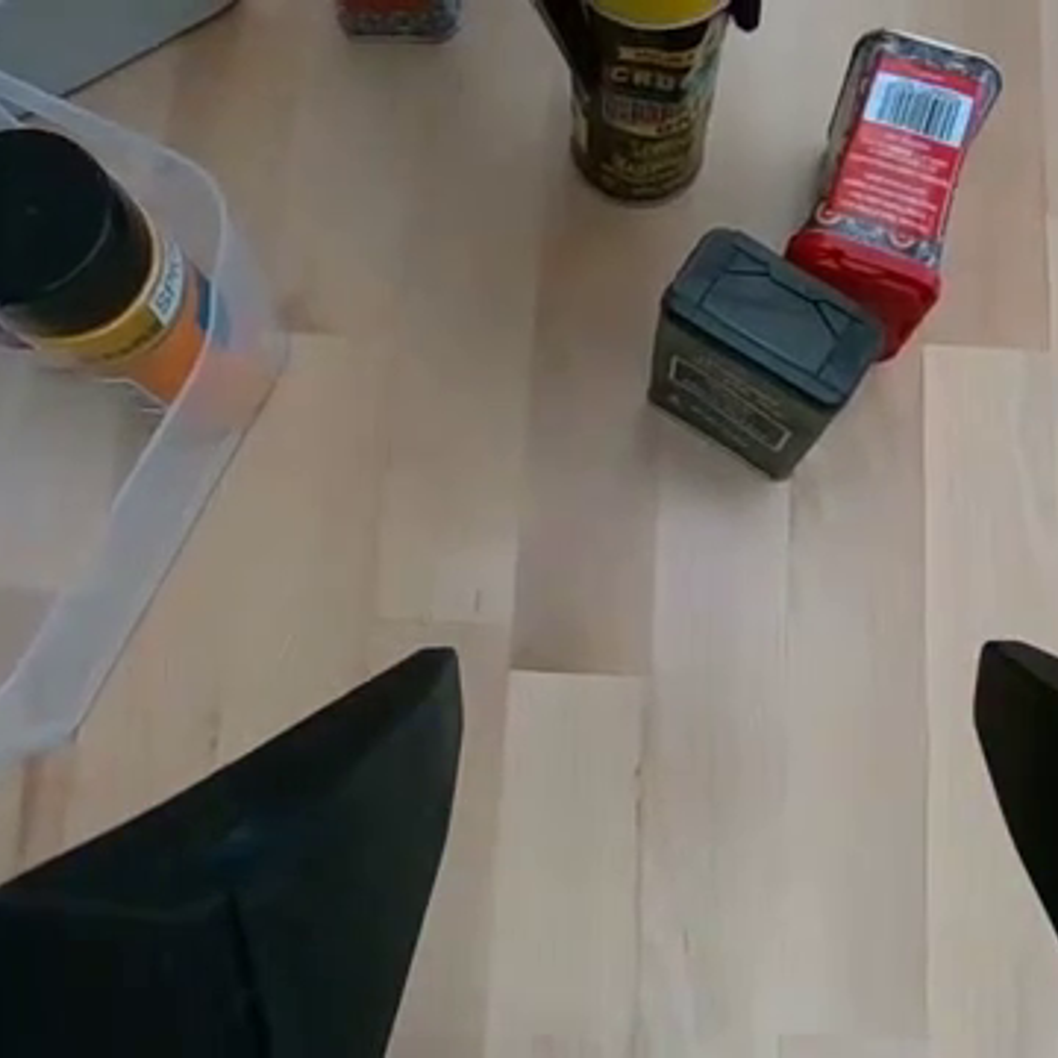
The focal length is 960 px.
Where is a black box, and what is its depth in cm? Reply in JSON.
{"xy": [768, 342], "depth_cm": 25.9}
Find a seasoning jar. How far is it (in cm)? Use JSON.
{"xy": [45, 239], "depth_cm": 22.5}
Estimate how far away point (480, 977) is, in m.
0.301
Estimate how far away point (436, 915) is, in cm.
30.5
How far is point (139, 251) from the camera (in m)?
0.242
